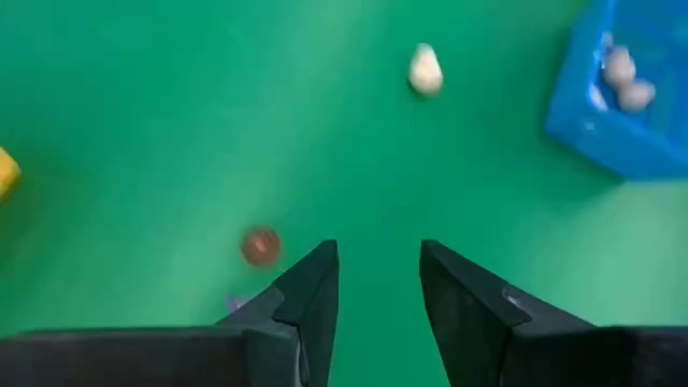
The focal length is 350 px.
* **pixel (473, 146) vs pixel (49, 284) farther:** pixel (473, 146)
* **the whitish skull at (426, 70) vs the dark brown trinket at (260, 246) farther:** whitish skull
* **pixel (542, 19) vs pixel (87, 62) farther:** pixel (542, 19)
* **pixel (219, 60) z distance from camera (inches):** 8.8
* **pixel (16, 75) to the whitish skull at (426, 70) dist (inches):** 9.9
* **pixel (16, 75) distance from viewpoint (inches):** 7.7
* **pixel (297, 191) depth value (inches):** 8.6
